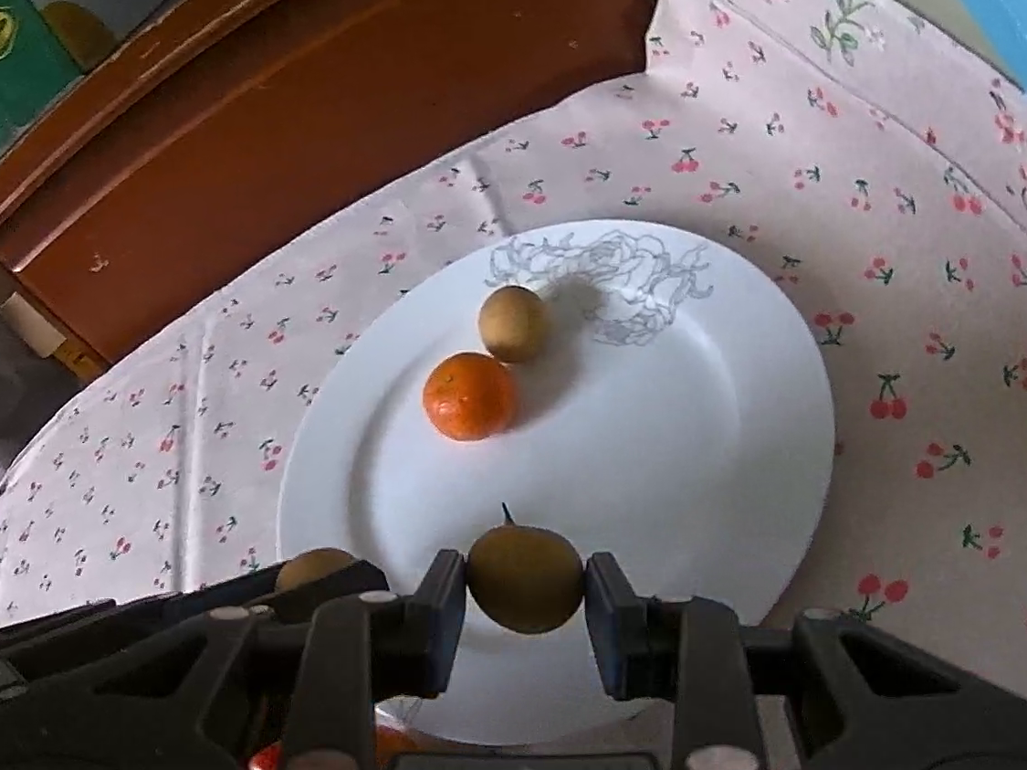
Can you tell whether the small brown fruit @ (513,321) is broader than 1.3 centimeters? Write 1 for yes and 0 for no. 1
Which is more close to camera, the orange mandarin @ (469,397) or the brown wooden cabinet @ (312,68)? The orange mandarin
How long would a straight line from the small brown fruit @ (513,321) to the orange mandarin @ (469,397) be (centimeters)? 3.3 centimeters
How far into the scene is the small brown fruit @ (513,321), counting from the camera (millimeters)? 244 millimeters
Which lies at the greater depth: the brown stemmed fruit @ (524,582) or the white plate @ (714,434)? The white plate
